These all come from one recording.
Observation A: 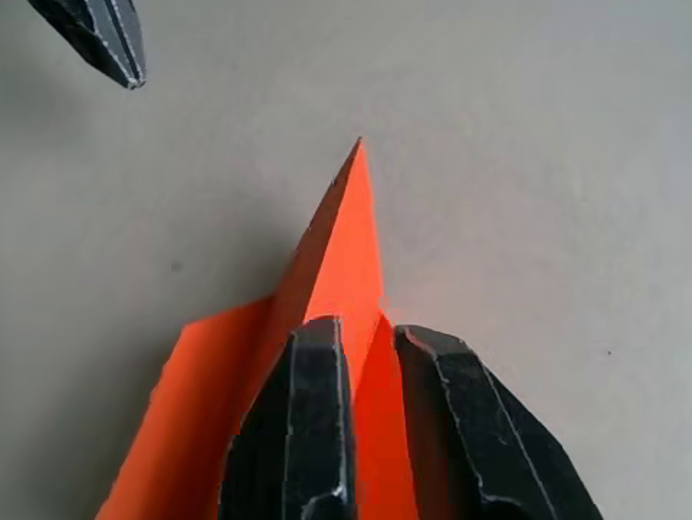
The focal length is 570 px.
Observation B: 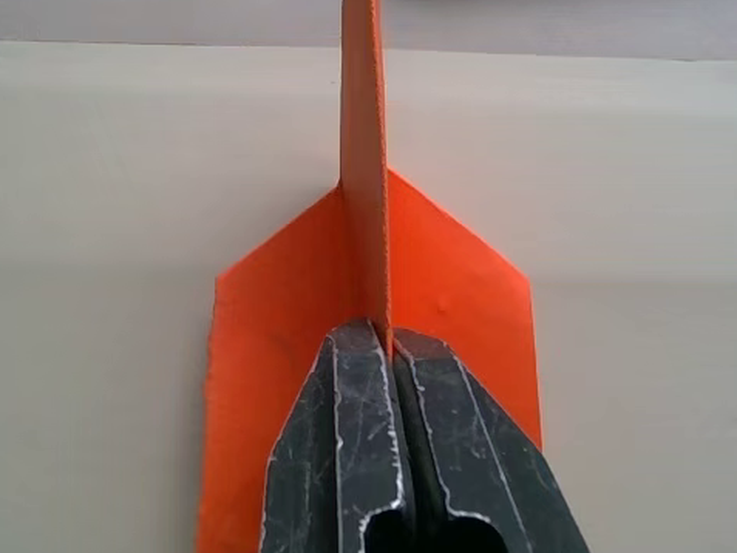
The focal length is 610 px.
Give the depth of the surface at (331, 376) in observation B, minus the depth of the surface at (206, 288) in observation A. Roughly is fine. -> -13 centimetres
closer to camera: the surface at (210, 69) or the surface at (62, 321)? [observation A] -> the surface at (62, 321)
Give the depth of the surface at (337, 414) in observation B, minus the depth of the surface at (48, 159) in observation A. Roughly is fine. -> -16 centimetres
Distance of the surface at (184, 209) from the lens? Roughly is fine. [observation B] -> 14 centimetres
